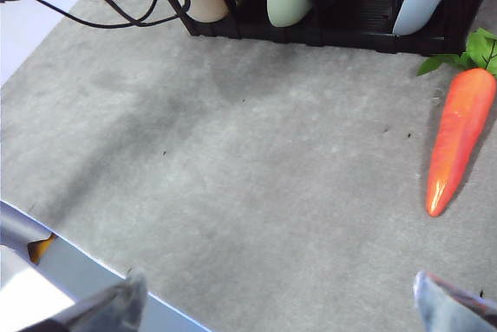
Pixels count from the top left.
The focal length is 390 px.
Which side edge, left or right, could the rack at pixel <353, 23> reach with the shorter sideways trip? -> Right
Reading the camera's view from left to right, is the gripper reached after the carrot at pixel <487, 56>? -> No
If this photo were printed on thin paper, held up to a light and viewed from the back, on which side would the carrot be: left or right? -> Left
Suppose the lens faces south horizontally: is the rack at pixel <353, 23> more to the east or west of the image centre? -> West
